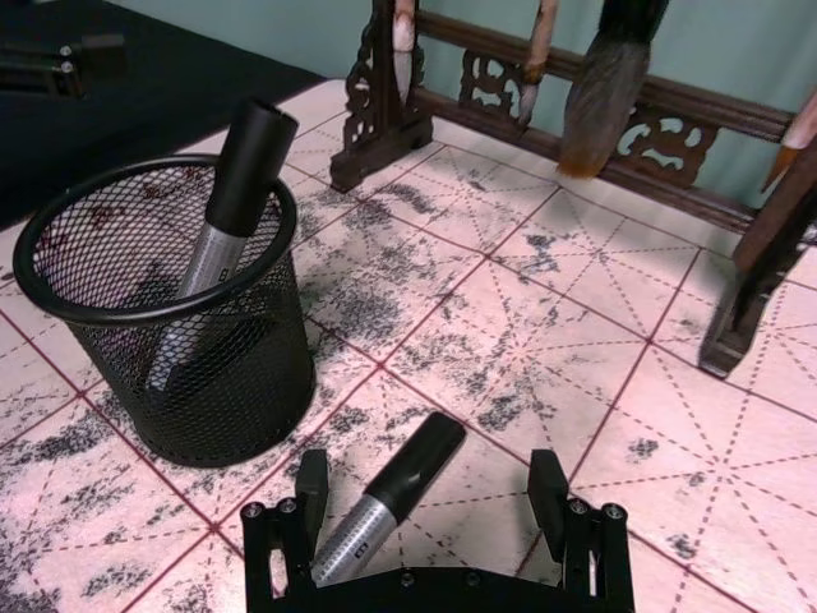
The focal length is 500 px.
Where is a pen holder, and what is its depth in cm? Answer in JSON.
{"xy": [211, 414], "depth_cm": 18.7}
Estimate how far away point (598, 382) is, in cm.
24.3
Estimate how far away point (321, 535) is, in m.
0.194
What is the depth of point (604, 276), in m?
0.296
